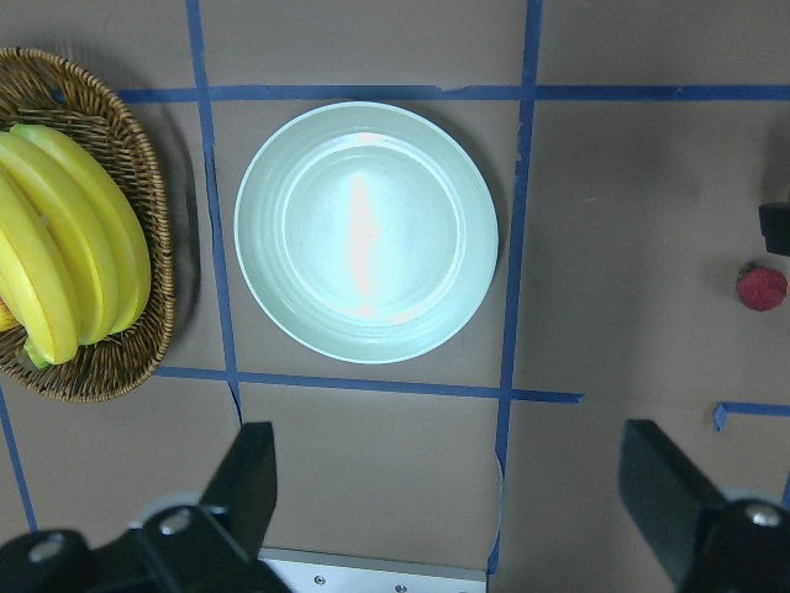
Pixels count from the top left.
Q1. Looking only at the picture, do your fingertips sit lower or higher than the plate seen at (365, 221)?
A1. lower

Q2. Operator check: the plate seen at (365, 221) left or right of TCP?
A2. left

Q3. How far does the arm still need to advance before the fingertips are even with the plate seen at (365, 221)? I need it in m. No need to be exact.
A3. 0.29

